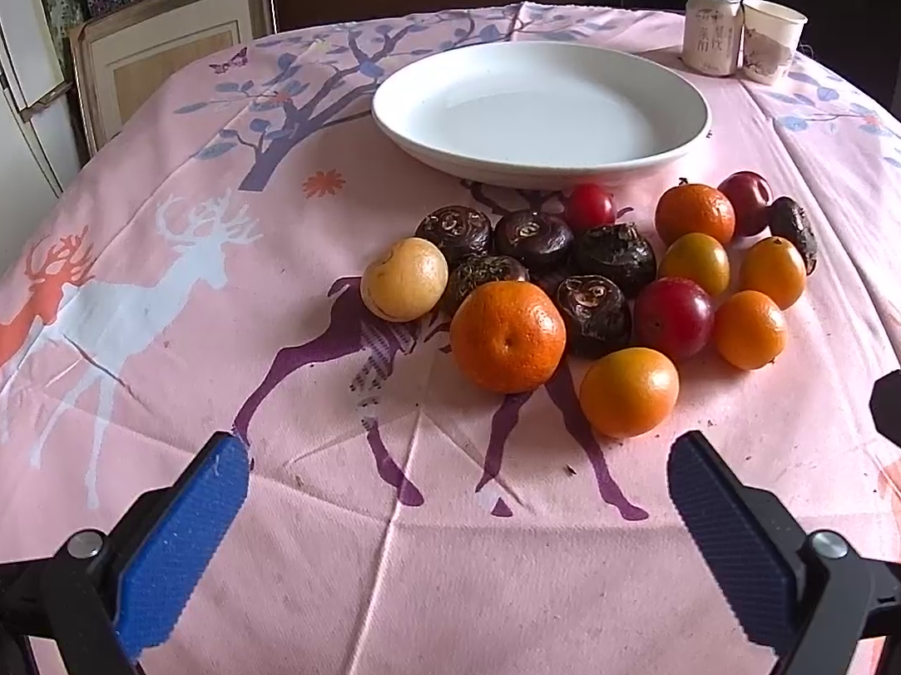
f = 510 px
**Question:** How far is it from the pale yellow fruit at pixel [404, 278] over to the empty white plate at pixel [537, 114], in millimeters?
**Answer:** Somewhere around 231 mm.

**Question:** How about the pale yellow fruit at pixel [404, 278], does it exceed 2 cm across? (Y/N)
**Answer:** Y

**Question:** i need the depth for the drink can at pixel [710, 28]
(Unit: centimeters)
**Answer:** That's 43.0 cm.

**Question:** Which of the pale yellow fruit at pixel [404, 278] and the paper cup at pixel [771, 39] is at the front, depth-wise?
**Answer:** Looks like the pale yellow fruit.

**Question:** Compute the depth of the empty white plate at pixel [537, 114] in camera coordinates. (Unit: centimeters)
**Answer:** Looks like 39.3 cm.

